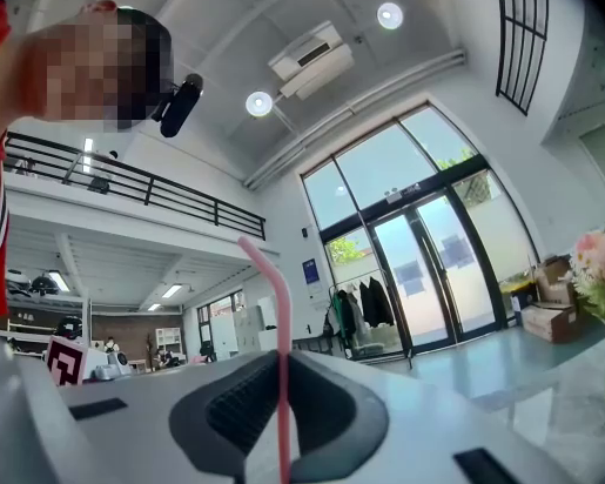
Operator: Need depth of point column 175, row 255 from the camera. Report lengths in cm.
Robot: Approx. 264 cm
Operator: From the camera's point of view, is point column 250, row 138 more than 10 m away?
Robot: No
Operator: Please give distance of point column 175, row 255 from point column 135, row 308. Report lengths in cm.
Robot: Approx. 431 cm
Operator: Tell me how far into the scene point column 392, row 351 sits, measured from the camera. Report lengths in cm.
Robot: Approx. 247 cm
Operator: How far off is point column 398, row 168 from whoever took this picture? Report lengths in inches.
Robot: Approx. 124 in
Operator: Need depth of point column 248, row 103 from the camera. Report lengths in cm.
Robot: Approx. 288 cm
